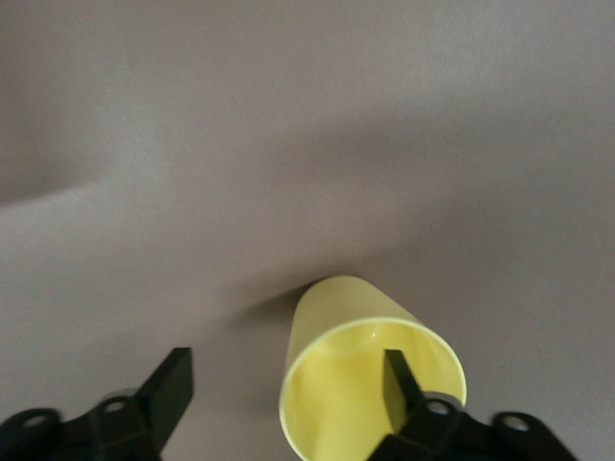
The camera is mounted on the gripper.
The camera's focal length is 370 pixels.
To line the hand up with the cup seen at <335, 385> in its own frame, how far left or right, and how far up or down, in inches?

Right by 1.0 in / down by 1.1 in

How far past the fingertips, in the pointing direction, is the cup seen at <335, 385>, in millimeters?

Roughly 46 mm

